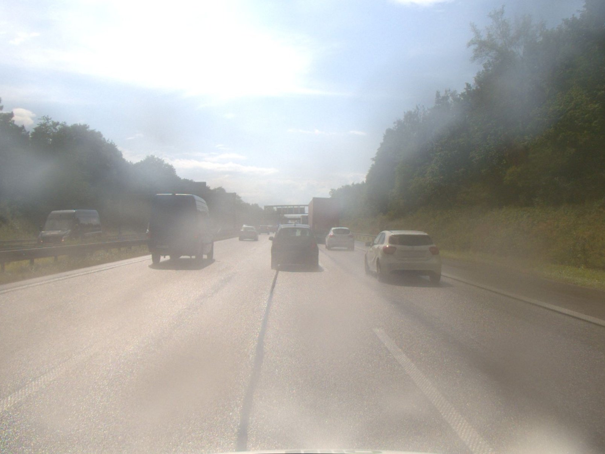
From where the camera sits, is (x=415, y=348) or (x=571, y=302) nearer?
(x=415, y=348)

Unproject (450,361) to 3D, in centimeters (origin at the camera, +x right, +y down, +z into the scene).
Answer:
(170, 147, 700)

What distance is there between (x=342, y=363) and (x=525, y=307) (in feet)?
20.2

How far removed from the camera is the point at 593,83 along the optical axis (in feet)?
97.0

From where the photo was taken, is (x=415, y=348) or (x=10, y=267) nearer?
(x=415, y=348)

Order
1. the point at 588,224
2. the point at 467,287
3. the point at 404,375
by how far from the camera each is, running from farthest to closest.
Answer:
1. the point at 588,224
2. the point at 467,287
3. the point at 404,375

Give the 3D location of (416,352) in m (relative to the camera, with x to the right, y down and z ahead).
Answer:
(1.40, 1.47, 7.50)

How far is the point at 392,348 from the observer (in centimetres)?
764

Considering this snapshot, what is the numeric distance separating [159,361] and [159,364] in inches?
9.2

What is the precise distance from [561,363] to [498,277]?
1309 cm

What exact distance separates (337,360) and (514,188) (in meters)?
43.5

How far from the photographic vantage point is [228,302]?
1229cm

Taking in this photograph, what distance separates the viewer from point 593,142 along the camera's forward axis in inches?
1174

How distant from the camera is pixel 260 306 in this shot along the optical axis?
38.1ft

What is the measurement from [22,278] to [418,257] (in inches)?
423

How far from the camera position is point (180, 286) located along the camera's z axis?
15488 mm

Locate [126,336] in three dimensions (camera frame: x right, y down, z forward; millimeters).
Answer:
(-2480, 1467, 8592)

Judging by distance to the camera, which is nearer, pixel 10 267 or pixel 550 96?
pixel 10 267

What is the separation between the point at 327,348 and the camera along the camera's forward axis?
7.78 meters

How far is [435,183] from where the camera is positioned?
188ft

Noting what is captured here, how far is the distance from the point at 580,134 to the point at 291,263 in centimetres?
2043

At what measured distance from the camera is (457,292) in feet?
47.6

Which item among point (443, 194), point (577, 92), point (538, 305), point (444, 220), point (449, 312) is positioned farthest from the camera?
point (443, 194)
